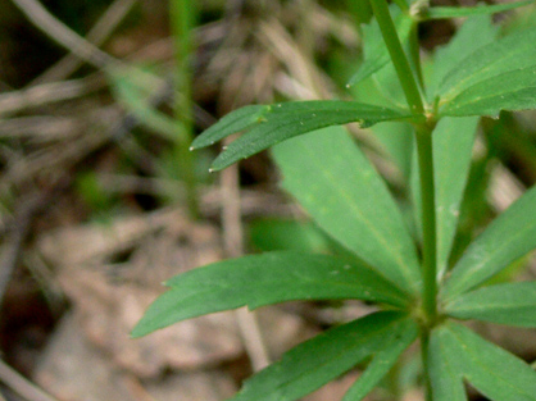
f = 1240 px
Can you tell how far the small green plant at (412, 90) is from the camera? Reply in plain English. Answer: Measured from the camera, the small green plant at (412, 90) is 12.9 centimeters away.
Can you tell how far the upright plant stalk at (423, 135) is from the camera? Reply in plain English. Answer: Measured from the camera, the upright plant stalk at (423, 135) is 13.2 centimeters away.
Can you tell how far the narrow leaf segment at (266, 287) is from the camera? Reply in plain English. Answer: Measured from the camera, the narrow leaf segment at (266, 287) is 13.4 centimeters away.
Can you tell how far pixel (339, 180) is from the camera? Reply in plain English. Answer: Measured from the camera, pixel (339, 180) is 15.4 centimeters away.
